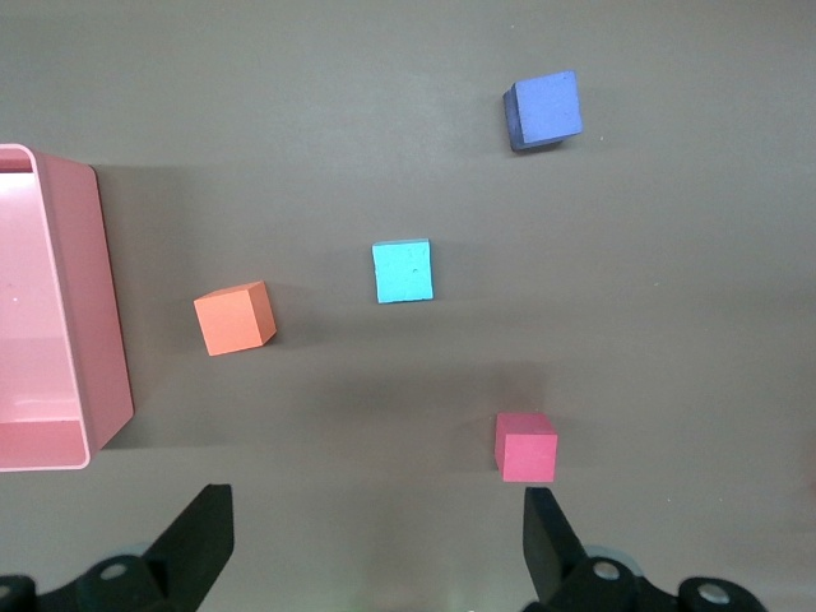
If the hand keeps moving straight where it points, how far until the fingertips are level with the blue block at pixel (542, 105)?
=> Close to 13.1 inches.
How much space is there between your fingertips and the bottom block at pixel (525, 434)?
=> That's about 16.5 inches.
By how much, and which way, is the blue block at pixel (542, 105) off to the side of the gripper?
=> 5.3 inches to the right, approximately.
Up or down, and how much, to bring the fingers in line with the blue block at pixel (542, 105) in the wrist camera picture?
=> 9.2 inches up in the wrist view.
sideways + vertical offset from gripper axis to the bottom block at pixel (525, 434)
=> It's 5.4 inches to the right and 4.3 inches down.
